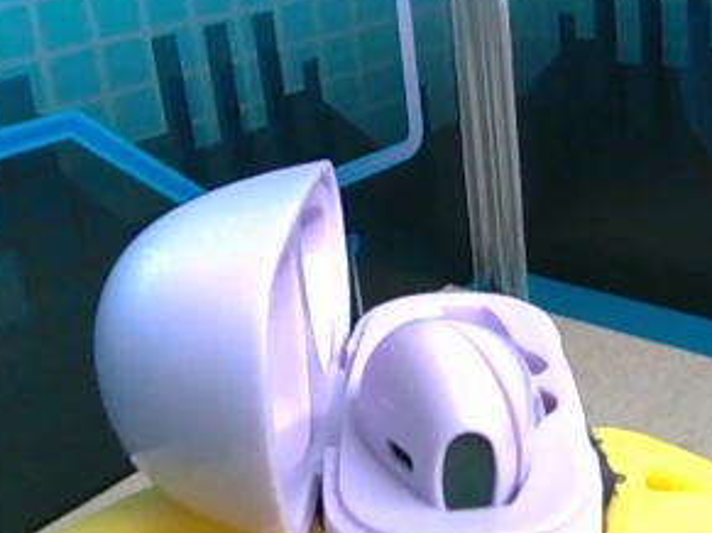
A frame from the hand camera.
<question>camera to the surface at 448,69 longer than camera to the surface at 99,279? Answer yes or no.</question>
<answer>yes</answer>
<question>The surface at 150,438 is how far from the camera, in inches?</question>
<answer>3.0 in</answer>
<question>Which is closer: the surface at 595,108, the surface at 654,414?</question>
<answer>the surface at 654,414</answer>
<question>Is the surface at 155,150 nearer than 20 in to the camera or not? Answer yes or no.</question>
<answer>no</answer>
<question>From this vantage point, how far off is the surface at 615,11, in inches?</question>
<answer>29.9 in</answer>
